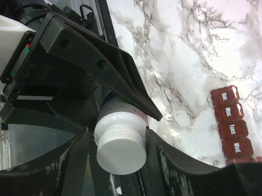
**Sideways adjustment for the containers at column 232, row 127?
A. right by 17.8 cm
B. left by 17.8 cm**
A

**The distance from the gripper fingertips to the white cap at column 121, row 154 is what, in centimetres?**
2.0 cm

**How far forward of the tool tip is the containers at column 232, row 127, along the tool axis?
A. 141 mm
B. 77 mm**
B

